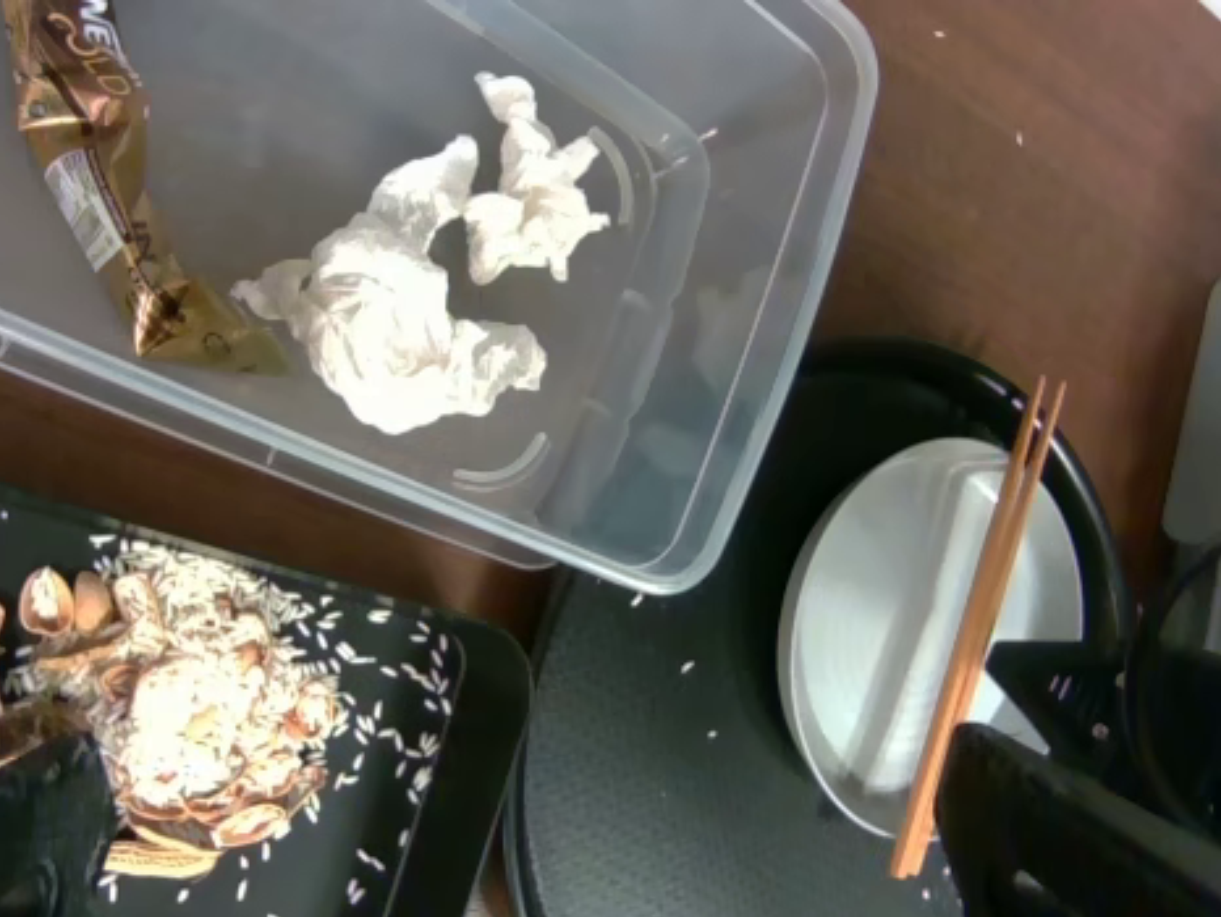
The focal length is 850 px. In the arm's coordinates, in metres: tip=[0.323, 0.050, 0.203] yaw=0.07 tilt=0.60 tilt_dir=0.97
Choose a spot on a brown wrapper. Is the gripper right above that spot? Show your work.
Brown wrapper: at (85, 106)
Spot straight below the gripper: (285, 572)
Offset right in the picture ≈ -0.060 m
Offset up in the picture ≈ 0.135 m
Picture right, in the arm's axes = (cos(yaw), sin(yaw)) = (cos(0.07), sin(0.07)) = (0.998, 0.070)
Picture up, in the arm's axes = (-sin(yaw), cos(yaw)) = (-0.070, 0.998)
Move = offset right × picture right + offset up × picture up = -0.060 × (0.998, 0.070) + 0.135 × (-0.070, 0.998) = (-0.069, 0.131) m
New position = tip + move = (0.323, 0.050) + (-0.069, 0.131) = (0.254, 0.181) m
Distance to move = √((-0.069)² + 0.131²) = 0.148 m
Lined up (within 0.02 m)? 0.148 ≥ 0.02, so no
